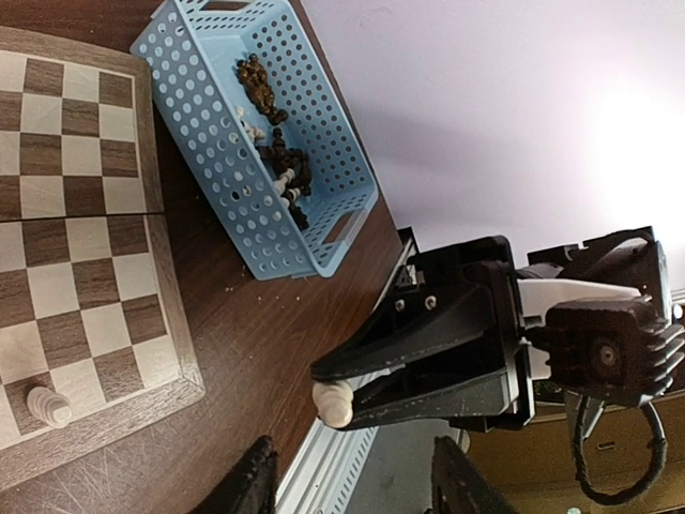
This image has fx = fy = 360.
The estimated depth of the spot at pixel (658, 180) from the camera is 55.5 cm.
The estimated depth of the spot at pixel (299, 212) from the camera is 42.5 cm.
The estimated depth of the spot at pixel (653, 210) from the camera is 58.7 cm.
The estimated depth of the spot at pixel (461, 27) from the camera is 56.9 cm.
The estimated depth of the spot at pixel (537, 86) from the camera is 57.3 cm.
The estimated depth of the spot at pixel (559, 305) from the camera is 12.4 cm.
